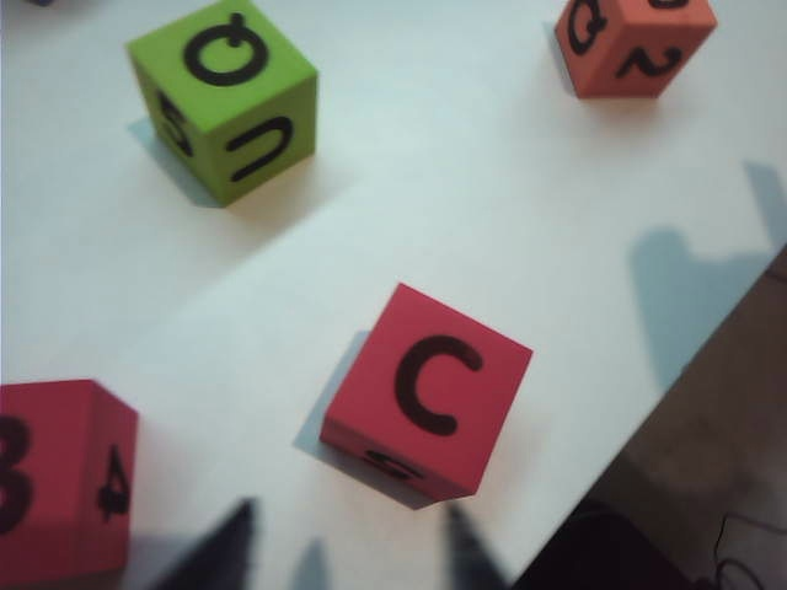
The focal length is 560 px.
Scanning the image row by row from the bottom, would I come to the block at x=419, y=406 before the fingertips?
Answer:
No
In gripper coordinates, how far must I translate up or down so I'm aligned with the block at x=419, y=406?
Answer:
Down by 3.2 cm
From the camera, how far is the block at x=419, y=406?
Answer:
17.0 cm
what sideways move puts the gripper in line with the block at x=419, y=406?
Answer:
Right by 1.3 cm
